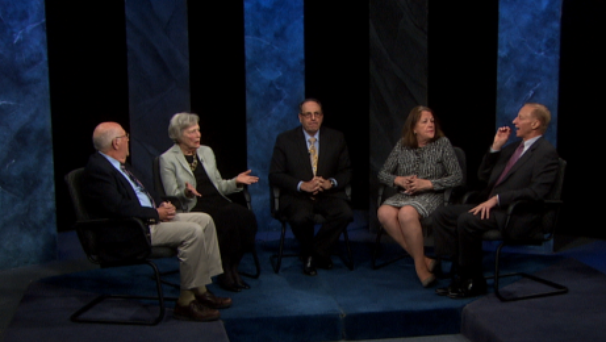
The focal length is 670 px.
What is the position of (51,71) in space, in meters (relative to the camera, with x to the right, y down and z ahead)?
(-2.30, -0.91, 6.20)

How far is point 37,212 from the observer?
5.36m

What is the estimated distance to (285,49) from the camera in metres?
6.12

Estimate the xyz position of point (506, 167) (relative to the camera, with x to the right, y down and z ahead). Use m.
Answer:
(1.33, -0.02, 4.33)

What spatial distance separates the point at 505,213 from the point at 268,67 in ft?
9.40

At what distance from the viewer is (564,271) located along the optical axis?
4.49m

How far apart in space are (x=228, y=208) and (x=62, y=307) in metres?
1.18

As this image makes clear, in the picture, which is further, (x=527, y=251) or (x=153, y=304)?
(x=527, y=251)

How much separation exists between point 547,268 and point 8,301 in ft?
12.0

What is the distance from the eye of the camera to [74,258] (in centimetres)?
556

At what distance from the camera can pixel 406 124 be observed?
4.73 metres

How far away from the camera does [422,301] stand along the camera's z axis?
3.90 m

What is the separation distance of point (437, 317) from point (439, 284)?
579 mm

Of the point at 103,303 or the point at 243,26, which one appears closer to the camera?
the point at 103,303

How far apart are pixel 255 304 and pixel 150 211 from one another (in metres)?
0.83

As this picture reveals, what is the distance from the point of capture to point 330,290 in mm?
4226

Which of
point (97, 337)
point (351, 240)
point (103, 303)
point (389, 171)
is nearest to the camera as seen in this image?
point (97, 337)

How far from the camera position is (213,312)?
12.0 feet

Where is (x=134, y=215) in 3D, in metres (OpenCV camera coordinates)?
(-0.91, 0.24, 3.63)

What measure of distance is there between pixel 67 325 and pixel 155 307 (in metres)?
0.55

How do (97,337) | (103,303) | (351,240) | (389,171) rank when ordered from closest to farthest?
(97,337) < (103,303) < (389,171) < (351,240)

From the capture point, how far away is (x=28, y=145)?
17.2 feet

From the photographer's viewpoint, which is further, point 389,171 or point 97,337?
point 389,171
